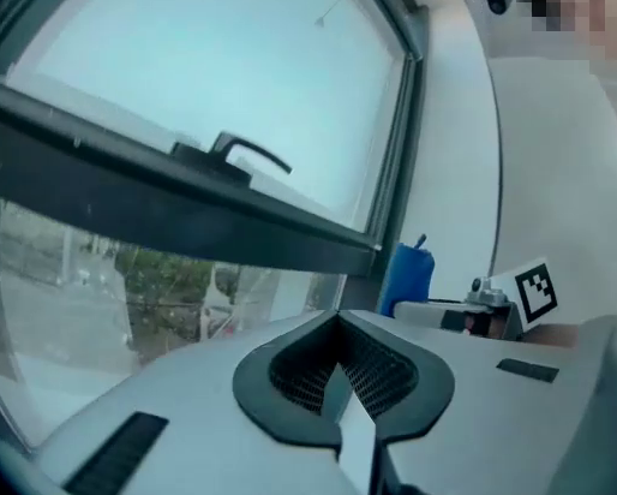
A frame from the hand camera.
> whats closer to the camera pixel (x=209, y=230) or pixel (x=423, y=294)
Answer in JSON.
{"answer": "pixel (x=423, y=294)"}
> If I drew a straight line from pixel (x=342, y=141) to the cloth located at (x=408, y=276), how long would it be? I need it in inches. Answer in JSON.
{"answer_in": 14.0}
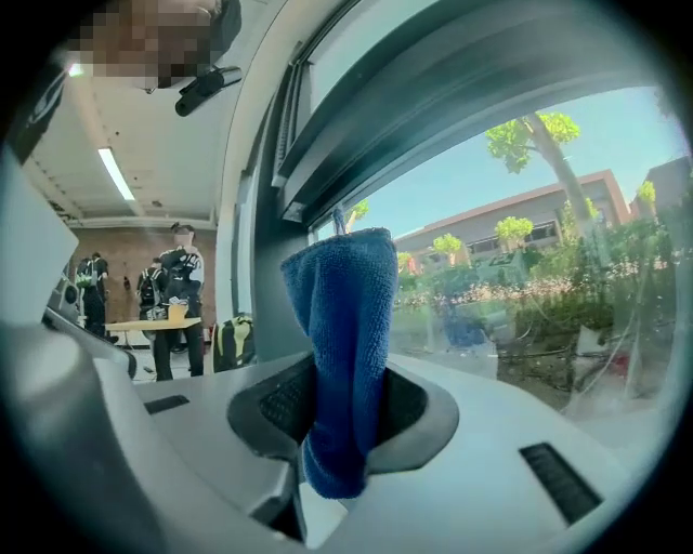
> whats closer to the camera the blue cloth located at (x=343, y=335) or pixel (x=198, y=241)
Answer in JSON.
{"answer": "blue cloth located at (x=343, y=335)"}
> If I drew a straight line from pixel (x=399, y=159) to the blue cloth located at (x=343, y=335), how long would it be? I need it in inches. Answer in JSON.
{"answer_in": 8.7}
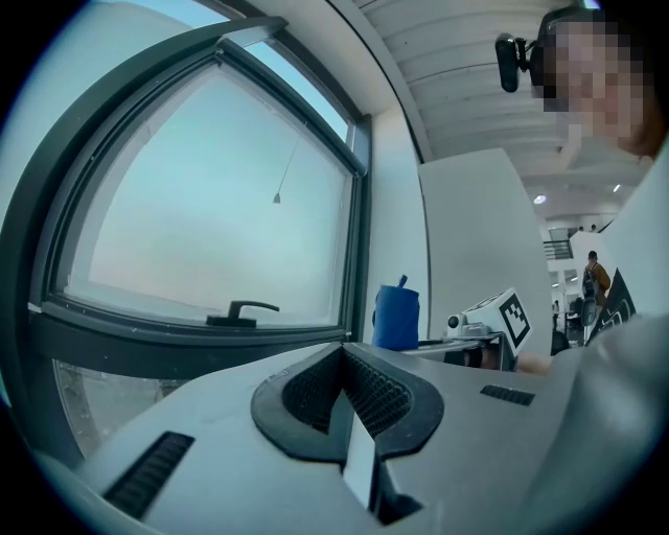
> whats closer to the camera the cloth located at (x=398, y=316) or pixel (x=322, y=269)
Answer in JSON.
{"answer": "cloth located at (x=398, y=316)"}
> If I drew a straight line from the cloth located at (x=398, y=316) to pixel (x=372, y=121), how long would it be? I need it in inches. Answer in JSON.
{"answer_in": 57.0}
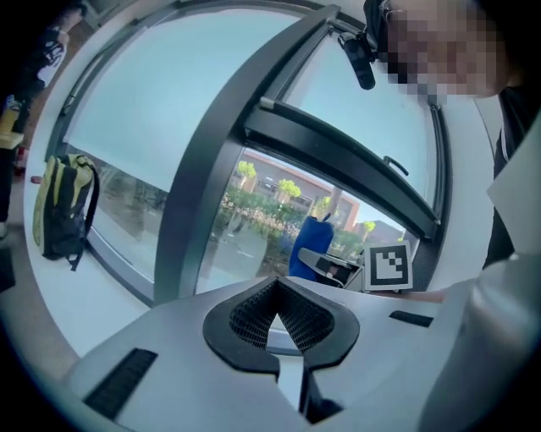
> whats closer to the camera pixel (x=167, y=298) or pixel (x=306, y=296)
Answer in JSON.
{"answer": "pixel (x=306, y=296)"}
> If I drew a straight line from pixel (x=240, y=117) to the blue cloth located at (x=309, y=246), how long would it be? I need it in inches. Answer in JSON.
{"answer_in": 11.7}
